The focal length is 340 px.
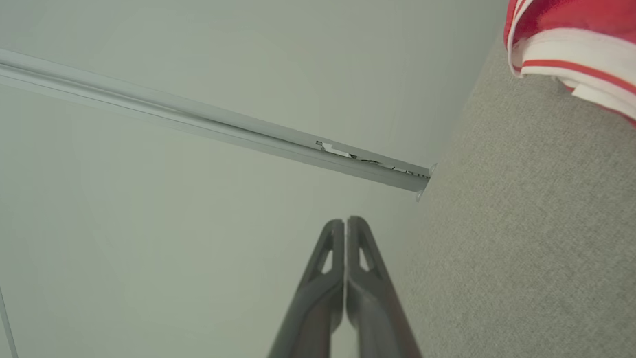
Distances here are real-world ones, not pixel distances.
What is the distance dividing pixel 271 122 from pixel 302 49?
0.160 m

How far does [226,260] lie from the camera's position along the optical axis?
90.2cm

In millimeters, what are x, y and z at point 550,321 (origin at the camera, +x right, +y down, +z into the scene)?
(128, 78, 173)

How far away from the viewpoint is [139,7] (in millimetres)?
650

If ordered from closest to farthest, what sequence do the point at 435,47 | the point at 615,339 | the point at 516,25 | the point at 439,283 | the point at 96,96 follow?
the point at 615,339, the point at 516,25, the point at 439,283, the point at 435,47, the point at 96,96

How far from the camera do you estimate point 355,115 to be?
27.86 inches

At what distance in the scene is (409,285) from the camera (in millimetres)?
368

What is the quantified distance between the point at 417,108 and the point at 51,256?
1020mm

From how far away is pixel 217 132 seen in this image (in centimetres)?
75.4

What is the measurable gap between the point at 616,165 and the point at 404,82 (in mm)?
540

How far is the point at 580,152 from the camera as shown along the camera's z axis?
0.621 feet

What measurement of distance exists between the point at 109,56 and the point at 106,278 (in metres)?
0.607

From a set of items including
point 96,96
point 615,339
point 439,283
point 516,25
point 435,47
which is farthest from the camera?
point 96,96

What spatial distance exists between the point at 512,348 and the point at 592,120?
0.145m

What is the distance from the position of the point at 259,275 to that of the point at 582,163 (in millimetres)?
843

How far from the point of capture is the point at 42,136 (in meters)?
0.785

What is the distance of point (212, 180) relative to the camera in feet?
2.639

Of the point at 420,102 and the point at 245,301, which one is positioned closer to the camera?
the point at 420,102

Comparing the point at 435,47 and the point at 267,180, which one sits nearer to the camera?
the point at 435,47

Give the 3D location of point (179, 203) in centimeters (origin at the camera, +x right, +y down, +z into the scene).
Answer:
(-33.5, 6.0, 83.6)

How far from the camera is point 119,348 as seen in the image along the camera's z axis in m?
1.082

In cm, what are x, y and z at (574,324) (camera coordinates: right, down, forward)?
(13.1, 7.4, 15.9)
